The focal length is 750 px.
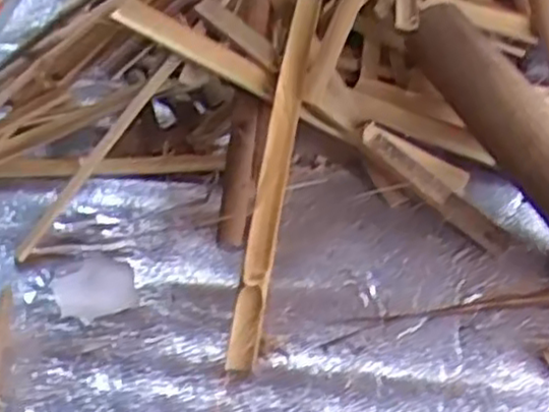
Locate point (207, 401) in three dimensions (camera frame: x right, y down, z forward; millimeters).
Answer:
(-72, 210, 808)

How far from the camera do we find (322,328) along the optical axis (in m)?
0.863

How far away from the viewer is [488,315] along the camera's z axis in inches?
33.53

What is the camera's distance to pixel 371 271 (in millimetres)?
894

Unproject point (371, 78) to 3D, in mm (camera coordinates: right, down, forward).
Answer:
(145, -189, 1108)

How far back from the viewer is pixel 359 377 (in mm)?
819

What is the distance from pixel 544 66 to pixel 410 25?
0.910 feet

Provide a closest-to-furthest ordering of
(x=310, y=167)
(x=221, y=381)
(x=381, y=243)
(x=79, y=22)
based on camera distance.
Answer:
1. (x=221, y=381)
2. (x=381, y=243)
3. (x=310, y=167)
4. (x=79, y=22)

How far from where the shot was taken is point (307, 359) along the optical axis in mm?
837

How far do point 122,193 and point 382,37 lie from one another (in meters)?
0.465

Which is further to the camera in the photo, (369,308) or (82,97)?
(82,97)

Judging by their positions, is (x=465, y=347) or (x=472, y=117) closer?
(x=465, y=347)

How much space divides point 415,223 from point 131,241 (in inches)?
14.32

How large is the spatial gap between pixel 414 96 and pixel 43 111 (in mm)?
538

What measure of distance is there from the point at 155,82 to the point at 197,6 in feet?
0.426

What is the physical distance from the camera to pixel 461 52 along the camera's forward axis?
102.6 centimetres

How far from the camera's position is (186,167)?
1040mm

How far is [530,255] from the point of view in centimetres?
89.1

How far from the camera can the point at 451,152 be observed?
38.98 inches

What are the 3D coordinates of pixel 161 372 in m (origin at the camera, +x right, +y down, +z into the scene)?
(-0.126, 0.185, 0.832)

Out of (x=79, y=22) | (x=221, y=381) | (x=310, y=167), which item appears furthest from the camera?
(x=79, y=22)

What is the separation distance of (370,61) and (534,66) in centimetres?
24.9

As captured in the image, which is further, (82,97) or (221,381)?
(82,97)
